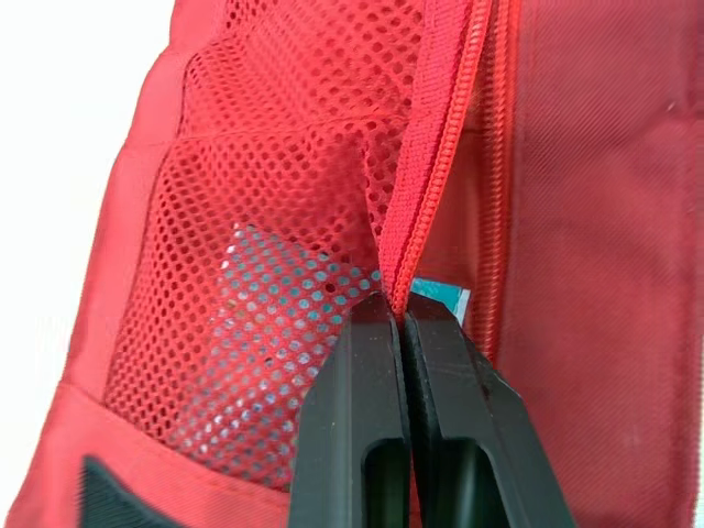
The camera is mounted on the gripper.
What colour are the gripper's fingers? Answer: Black
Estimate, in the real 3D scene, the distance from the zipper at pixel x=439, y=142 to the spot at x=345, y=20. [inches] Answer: 1.9
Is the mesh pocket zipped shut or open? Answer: Open
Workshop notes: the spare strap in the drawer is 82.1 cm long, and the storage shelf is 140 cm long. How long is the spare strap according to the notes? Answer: The spare strap is 82.1 cm long.
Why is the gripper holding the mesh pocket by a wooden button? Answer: It isn't holding a button; the gripper is pinching the pocket's zippered edge.
